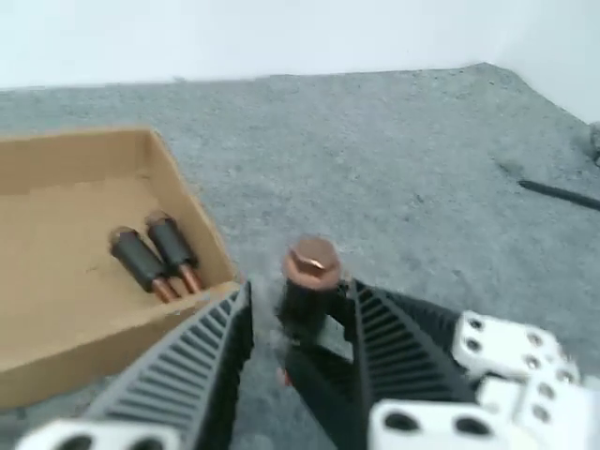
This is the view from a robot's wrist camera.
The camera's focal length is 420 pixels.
Guess how far the surface at (177, 249) is from the lens.
roughly 10.1 in
What distance separates the surface at (394, 180) from the camera?
roughly 15.3 in
What's the z-distance of the surface at (150, 30) from the camera?
roughly 15.4 in
depth of the surface at (577, 193)
roughly 17.3 in
The surface at (451, 51) vs the surface at (467, 306): is the first one farther from the camera?
yes
Checking: how far is the surface at (350, 68) from my camera right now?
roughly 21.6 in
Distance from the surface at (577, 193) to the surface at (350, 68)?
roughly 11.8 in
